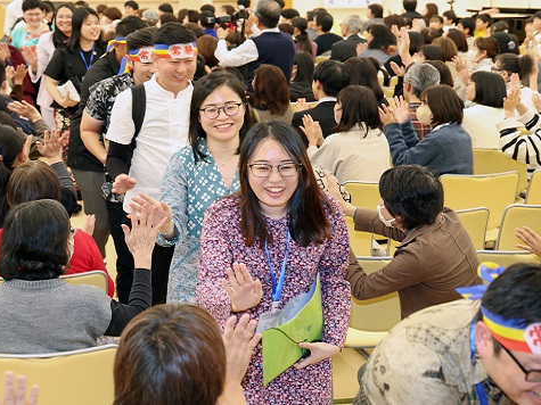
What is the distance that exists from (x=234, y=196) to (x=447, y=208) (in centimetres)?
100

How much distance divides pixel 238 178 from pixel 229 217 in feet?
1.06

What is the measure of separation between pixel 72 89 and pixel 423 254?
426cm

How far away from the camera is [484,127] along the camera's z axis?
6042 millimetres

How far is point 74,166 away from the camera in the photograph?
5.16 metres

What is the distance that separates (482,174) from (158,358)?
13.2 feet

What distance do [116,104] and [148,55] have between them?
60cm

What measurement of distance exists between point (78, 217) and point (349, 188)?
10.1ft

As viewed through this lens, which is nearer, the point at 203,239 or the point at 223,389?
the point at 223,389

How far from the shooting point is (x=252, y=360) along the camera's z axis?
2590 millimetres

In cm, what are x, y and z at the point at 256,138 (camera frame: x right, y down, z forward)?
(-4, -18, 263)

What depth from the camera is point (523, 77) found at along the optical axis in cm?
780

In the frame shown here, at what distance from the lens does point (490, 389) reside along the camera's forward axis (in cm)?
192

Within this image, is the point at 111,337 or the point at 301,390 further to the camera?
the point at 111,337

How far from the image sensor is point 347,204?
370 cm

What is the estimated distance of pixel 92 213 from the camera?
5008 mm

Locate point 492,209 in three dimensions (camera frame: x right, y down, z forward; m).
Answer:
(1.24, 0.04, 5.13)

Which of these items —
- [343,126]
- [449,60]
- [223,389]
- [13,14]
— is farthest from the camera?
[13,14]

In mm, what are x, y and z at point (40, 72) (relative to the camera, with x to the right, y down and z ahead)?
(-1993, -1130, 7954)

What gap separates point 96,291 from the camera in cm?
284

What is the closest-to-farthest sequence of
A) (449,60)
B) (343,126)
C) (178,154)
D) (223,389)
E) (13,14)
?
(223,389), (178,154), (343,126), (449,60), (13,14)

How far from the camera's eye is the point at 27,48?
7845mm

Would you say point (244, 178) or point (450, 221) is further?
point (450, 221)
